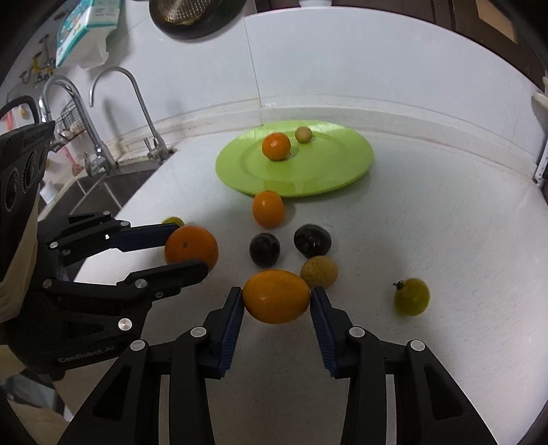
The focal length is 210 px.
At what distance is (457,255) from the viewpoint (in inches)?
5.88

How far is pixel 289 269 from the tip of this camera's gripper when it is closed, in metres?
0.045

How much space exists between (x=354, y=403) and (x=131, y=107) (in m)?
0.682

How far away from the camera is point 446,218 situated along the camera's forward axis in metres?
0.179

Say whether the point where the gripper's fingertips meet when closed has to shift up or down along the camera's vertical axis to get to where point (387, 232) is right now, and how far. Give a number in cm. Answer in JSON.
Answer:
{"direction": "up", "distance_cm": 3.9}

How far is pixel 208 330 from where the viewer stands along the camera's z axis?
0.074 metres

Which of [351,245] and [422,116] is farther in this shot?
[422,116]

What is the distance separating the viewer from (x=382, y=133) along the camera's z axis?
320 mm

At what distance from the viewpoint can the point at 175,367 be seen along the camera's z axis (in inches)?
2.05

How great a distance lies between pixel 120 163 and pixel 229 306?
643 millimetres

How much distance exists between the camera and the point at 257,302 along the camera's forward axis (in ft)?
0.336

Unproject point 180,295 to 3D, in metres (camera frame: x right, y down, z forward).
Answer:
(-0.086, 0.054, 0.168)

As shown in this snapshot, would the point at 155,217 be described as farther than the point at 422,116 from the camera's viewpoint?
No

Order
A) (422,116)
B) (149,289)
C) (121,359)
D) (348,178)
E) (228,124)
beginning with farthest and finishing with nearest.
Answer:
(228,124), (422,116), (348,178), (149,289), (121,359)

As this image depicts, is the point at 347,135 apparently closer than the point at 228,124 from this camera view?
Yes

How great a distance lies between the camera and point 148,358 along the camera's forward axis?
0.184ft

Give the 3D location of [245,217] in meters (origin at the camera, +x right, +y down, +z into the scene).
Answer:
(-0.033, -0.019, 0.219)

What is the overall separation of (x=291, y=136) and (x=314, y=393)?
0.341 meters

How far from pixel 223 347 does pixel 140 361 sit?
0.032 m

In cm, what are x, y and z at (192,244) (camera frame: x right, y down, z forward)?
(-5.5, 0.6, 13.0)

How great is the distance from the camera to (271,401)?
0.349 ft

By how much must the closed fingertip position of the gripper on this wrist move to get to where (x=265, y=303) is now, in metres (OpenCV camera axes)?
(-0.007, -0.003, -0.028)

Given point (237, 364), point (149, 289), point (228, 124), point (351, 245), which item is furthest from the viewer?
point (228, 124)

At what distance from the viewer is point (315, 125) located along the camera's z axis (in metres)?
0.320

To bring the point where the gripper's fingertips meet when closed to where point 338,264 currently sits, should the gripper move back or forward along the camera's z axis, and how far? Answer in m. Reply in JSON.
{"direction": "forward", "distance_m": 0.039}

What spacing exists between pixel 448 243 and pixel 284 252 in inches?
6.58

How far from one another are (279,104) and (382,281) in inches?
14.18
